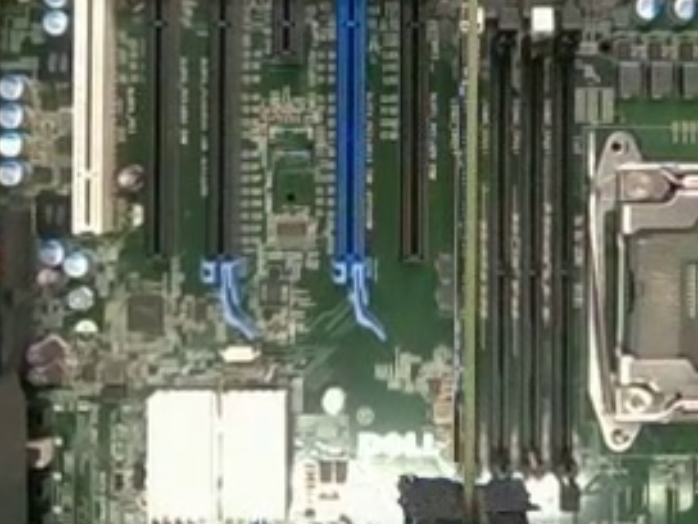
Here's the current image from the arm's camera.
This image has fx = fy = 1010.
Q: Give the depth of the spot at (576, 473) relative to the camera. Measure in inches.
A: Roughly 13.1 inches
Q: Give the depth of the spot at (540, 83) relative to the camera. Measure in inches.
A: Roughly 12.6 inches
Q: Give the depth of the spot at (232, 481) relative to the camera. Measure in inches.
A: Roughly 13.1 inches
Q: Give the depth of the spot at (673, 219) relative to the camera. Measure in inches.
A: Roughly 12.6 inches
